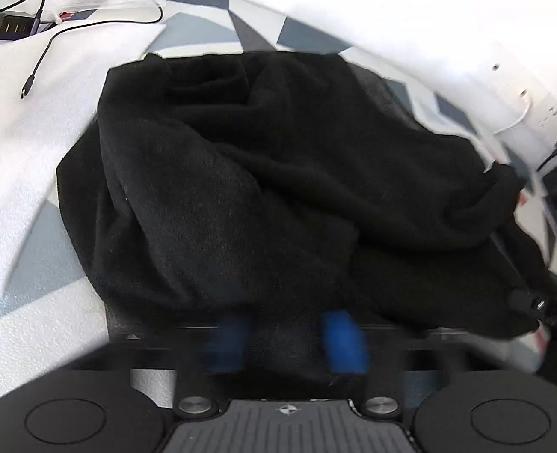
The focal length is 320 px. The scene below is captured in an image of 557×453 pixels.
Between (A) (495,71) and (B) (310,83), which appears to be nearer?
(B) (310,83)

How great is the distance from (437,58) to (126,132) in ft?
1.62

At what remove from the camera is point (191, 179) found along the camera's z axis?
14.4 centimetres

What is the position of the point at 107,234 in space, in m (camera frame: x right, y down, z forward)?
(-0.088, 0.004, 0.146)

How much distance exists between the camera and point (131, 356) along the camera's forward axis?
0.253 ft

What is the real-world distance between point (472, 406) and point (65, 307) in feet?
0.61

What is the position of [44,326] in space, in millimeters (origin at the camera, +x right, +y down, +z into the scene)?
(-129, 54, 134)

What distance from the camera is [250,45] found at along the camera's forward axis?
0.33 m

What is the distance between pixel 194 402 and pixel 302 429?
2.4cm

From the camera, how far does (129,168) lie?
141 millimetres

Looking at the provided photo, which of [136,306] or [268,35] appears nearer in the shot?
[136,306]

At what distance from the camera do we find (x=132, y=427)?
49mm

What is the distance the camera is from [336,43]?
41.6cm

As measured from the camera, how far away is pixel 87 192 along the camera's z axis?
16.1 cm

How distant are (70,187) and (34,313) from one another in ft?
0.25

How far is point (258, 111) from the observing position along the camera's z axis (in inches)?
8.44

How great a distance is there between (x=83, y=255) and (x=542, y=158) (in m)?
0.79

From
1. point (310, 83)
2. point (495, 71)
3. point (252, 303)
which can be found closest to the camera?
point (252, 303)

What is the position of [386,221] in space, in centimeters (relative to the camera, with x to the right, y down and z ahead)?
(6.9, -0.3, 19.6)

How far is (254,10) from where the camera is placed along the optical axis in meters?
0.39

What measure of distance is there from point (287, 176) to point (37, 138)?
19.4 cm

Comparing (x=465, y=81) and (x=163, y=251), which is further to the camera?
(x=465, y=81)

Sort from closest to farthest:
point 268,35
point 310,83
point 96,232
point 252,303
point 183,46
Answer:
point 252,303, point 96,232, point 310,83, point 183,46, point 268,35
